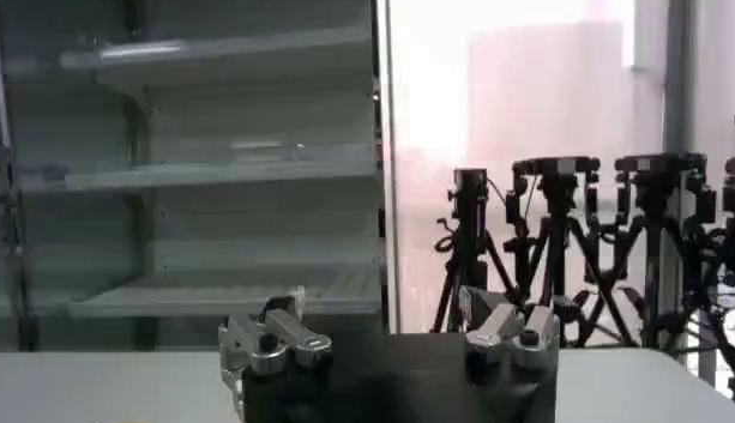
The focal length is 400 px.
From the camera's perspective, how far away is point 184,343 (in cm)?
145.4

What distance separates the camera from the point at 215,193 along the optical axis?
4.754 feet

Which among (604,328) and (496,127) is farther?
(496,127)

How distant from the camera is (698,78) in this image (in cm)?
144.4

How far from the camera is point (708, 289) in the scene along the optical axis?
1.02 m

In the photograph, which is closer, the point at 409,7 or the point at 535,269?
the point at 535,269

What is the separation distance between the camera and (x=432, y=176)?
146.5 cm

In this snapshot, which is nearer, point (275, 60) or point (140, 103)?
point (275, 60)

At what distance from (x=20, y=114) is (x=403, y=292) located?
1223 millimetres

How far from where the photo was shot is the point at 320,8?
141.1cm

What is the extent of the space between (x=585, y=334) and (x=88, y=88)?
173.0 centimetres

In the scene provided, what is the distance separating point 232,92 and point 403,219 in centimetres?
77.2

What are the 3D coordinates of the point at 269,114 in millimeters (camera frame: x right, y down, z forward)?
(-354, -349, 1440)

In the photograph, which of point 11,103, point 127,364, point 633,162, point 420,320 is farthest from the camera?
point 420,320

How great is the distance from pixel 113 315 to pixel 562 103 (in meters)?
1.68

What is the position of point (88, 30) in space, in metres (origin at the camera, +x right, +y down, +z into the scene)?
(-0.883, -0.571, 1.267)

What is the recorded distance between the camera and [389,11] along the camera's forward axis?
57.26 inches

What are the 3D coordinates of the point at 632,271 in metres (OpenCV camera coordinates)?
(0.873, 0.197, 1.275)

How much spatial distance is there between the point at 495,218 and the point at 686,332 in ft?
2.06

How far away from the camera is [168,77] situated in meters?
1.35

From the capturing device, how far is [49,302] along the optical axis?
3.611 feet

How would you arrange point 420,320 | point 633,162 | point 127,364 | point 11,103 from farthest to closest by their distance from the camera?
point 420,320 → point 633,162 → point 11,103 → point 127,364

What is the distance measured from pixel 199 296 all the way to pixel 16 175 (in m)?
0.55
